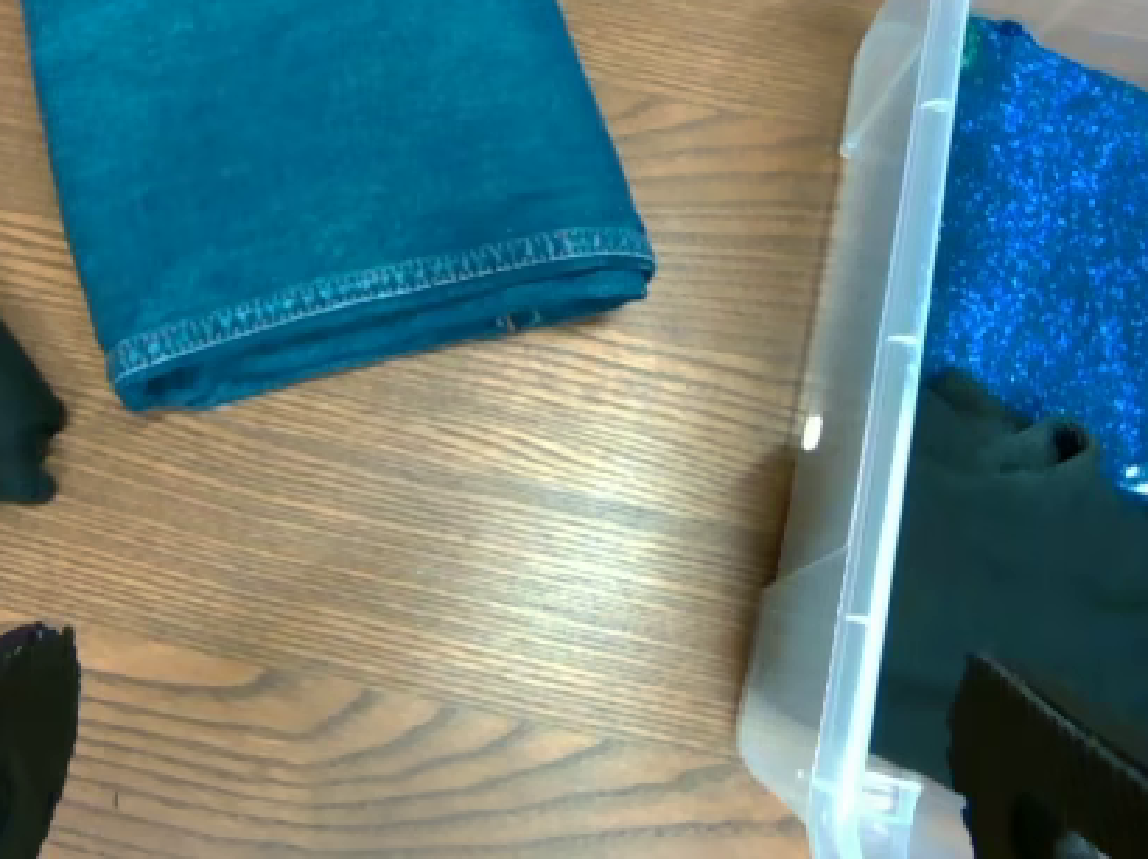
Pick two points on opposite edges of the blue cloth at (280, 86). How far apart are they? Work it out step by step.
Actual size ~ 21.2 cm
Edges: (49, 143), (561, 19)
Size in the image = sqrt((561 - 49)**2 + (143 - 19)**2) = 527 px
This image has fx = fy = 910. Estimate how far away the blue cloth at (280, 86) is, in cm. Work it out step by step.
Distance from the camera = focal length * actual size / size in the image = 910 * 21.2 / 527 = 36.6 cm
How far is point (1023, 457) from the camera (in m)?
0.352
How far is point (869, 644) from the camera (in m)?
0.236
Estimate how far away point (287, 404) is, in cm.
37.9
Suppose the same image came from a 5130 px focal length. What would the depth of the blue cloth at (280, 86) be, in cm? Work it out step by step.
Distance from the camera = focal length * actual size / size in the image = 5130 * 21.2 / 527 = 206.4 cm
